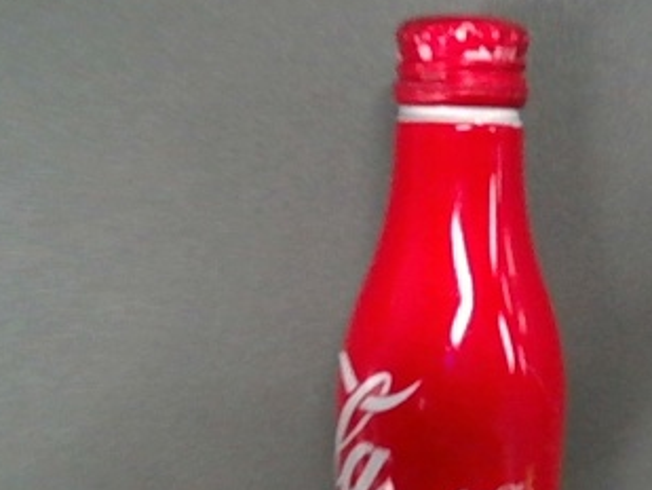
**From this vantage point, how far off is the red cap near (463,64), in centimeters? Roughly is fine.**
16 centimeters.

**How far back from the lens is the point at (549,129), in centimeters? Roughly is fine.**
It's 20 centimeters away.

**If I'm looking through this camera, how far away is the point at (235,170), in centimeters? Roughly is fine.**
It's 21 centimeters away.

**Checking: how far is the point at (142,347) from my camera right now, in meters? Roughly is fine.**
Roughly 0.22 meters.

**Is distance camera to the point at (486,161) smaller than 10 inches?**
Yep

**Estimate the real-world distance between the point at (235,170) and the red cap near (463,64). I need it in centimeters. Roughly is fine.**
approx 7 centimeters

